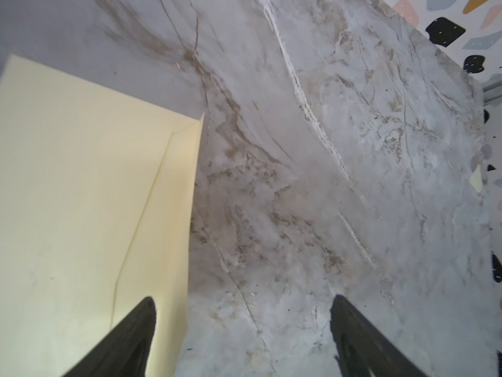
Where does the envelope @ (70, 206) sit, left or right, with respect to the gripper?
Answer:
left
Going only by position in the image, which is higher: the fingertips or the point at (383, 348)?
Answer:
the fingertips
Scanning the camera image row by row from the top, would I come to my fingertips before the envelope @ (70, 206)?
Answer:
no
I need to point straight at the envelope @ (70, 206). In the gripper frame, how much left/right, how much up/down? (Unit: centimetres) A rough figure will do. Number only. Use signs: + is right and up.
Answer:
[-10, 2]
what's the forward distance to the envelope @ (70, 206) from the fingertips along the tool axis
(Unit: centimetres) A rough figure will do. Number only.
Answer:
4
